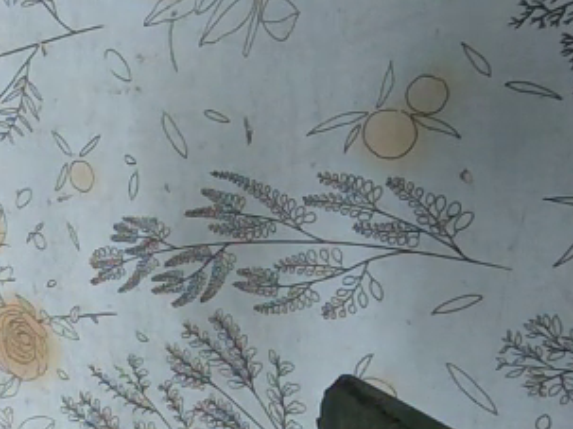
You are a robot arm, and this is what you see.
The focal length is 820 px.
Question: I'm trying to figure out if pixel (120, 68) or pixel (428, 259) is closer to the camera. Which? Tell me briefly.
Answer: Pixel (428, 259).

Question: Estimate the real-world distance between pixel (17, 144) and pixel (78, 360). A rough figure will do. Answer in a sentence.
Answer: My estimate is 7 cm.

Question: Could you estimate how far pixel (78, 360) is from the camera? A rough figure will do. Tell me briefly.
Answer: Roughly 24 cm from the viewpoint.

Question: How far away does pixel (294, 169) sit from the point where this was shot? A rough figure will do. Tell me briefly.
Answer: Around 20 cm.

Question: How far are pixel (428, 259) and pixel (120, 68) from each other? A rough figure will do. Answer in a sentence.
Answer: That's roughly 9 cm.

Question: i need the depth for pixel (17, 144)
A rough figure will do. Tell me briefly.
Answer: Estimated at 24 cm.

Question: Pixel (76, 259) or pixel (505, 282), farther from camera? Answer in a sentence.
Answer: My answer is pixel (76, 259).

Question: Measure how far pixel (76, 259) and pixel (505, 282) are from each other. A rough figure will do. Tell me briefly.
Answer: Looks like 12 cm.

